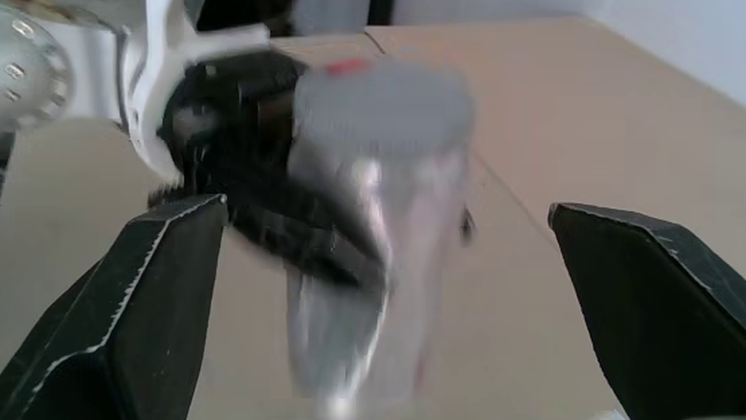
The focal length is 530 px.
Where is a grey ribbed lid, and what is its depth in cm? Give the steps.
Pixel: (411, 115)
Edge pixels: (295, 107), (473, 107)
Apparent size = 473 - 295 = 178 px
Actual size: about 4.7 cm
Distance from the camera = focal length * actual size / apparent size = 530 * 4.7 / 178 = 14.0 cm
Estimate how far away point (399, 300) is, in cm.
13.1
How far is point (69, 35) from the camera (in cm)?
21.3
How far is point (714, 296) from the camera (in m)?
0.064
